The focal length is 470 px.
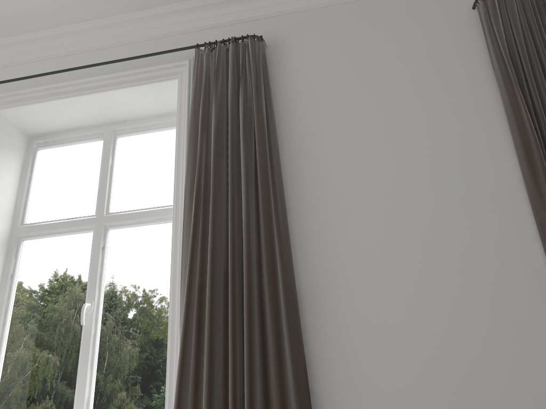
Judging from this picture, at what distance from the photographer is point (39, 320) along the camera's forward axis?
99.3 inches

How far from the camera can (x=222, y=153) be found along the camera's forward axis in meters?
2.14

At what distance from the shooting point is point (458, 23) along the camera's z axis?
232 cm

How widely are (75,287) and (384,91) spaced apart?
6.25 ft

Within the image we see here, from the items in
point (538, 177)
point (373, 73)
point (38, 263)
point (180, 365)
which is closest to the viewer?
point (180, 365)

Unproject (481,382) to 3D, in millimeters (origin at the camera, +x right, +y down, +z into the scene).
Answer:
(745, 637, 1693)

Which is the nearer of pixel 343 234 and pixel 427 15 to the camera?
pixel 343 234

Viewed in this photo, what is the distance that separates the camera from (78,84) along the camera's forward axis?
2.66m

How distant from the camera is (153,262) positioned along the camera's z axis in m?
2.53

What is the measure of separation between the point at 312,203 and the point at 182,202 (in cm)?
62

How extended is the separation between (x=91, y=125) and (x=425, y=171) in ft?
6.64

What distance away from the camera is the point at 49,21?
2699mm

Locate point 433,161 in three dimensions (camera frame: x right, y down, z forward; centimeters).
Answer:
(70, -19, 206)

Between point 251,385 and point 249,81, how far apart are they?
4.53ft

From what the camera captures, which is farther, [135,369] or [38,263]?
[38,263]

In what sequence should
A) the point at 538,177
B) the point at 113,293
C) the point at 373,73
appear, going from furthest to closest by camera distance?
the point at 113,293, the point at 373,73, the point at 538,177

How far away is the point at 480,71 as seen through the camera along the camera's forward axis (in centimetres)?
219

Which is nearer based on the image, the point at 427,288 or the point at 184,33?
the point at 427,288

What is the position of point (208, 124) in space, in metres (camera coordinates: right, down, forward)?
(-0.31, -0.38, 2.28)

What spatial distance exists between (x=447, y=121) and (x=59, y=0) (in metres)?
2.12

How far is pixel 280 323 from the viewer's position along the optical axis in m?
1.79

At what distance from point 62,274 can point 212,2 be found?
5.63ft

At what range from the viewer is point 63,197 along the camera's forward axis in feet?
9.22
